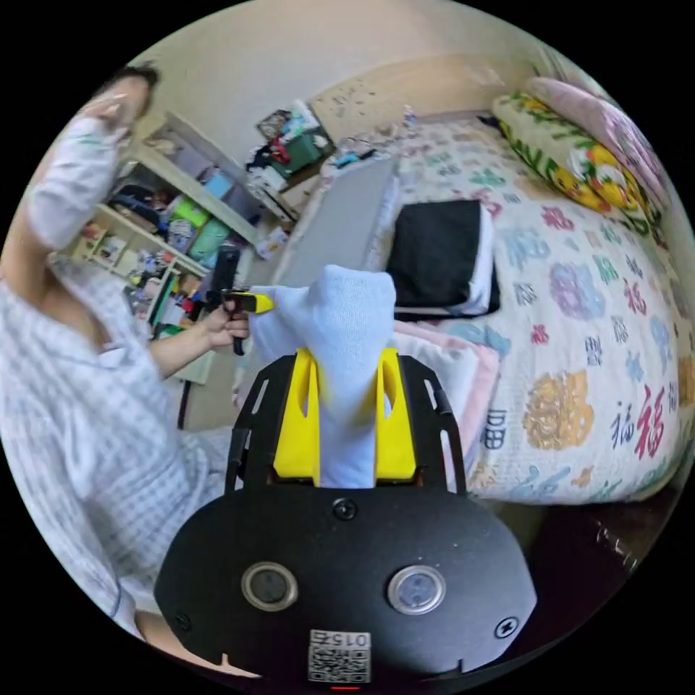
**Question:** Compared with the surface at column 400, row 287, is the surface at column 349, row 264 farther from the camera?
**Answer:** Yes.

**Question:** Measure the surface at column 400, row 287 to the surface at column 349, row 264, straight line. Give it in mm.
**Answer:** 315

